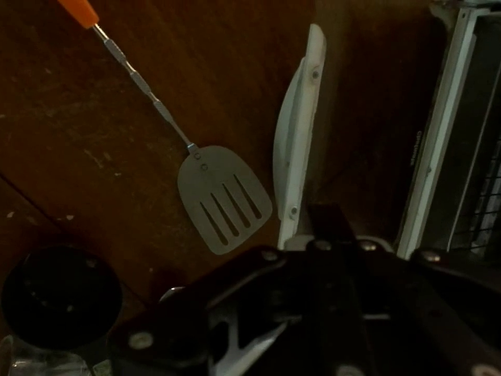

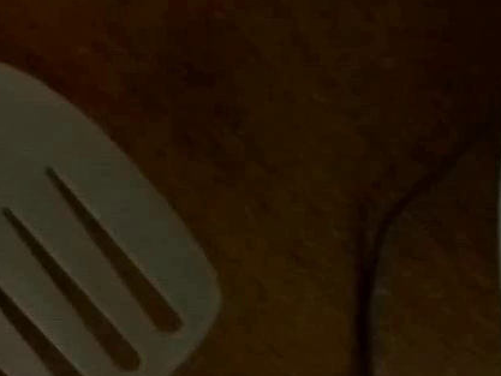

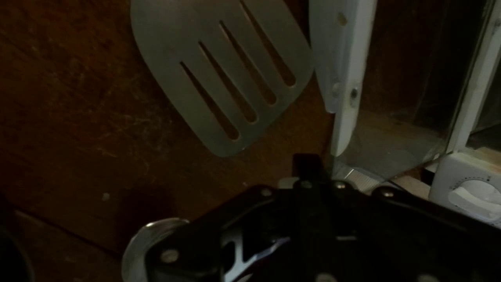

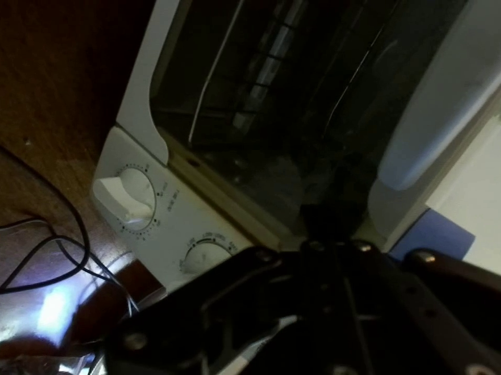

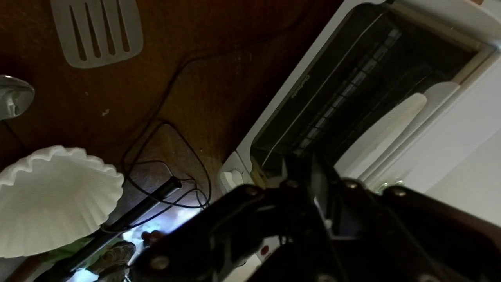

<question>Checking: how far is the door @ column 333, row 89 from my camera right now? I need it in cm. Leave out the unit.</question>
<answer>43.2</answer>
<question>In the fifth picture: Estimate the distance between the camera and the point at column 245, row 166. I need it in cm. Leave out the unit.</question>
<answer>43.2</answer>
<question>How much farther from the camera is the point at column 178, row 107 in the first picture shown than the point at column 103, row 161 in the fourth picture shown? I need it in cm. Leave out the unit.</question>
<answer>5.5</answer>
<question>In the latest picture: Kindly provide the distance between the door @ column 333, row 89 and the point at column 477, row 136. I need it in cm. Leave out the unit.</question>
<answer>19.2</answer>
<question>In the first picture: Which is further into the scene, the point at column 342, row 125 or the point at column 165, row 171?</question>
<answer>point at column 342, row 125</answer>
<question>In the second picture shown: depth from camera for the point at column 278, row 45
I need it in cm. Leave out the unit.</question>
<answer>23.8</answer>
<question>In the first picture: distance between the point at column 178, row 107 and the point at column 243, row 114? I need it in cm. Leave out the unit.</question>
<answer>5.8</answer>
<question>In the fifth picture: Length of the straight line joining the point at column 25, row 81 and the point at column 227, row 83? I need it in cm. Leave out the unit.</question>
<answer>21.6</answer>
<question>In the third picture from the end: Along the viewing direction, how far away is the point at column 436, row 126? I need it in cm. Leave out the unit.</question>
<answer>30.3</answer>
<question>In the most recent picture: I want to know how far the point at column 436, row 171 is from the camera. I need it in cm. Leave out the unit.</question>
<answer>39.5</answer>
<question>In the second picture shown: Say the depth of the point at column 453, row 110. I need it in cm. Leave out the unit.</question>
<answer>26.6</answer>
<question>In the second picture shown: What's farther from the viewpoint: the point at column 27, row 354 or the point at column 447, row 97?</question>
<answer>point at column 447, row 97</answer>
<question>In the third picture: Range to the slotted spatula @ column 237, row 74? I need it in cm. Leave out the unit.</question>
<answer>13.8</answer>
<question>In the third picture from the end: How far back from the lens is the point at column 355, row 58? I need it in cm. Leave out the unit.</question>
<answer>11.8</answer>
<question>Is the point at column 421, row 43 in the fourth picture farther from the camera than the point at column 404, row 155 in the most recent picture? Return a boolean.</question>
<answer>True</answer>
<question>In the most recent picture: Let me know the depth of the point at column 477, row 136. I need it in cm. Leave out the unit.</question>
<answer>36.8</answer>
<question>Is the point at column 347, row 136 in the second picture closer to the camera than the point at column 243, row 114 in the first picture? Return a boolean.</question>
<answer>True</answer>
